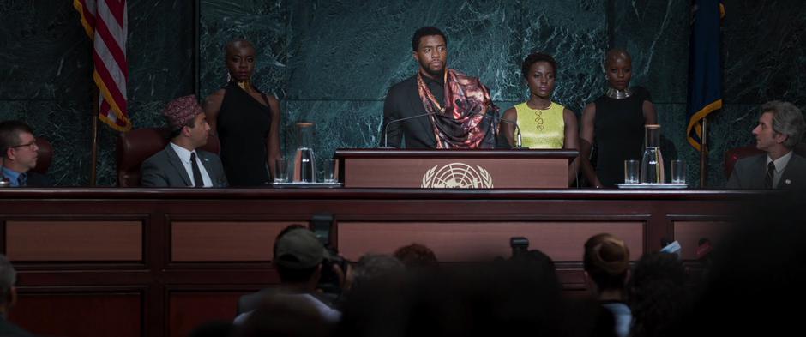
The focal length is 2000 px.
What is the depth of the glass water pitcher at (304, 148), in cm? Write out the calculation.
Opposite edges: (304, 122), (304, 182)
Actual size ≈ 34.1 cm
Size in the image = 182 − 122 = 60 px
Depth = focal length × actual size / size in the image = 2000 × 34.1 / 60 = 1136.7 cm
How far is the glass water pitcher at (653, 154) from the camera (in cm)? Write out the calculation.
Opposite edges: (650, 124), (652, 183)
Actual size ≈ 32.5 cm
Size in the image = √((652 − 650)² + (183 − 124)²) = 59 px
Depth = focal length × actual size / size in the image = 2000 × 32.5 / 59 = 1101.7 cm
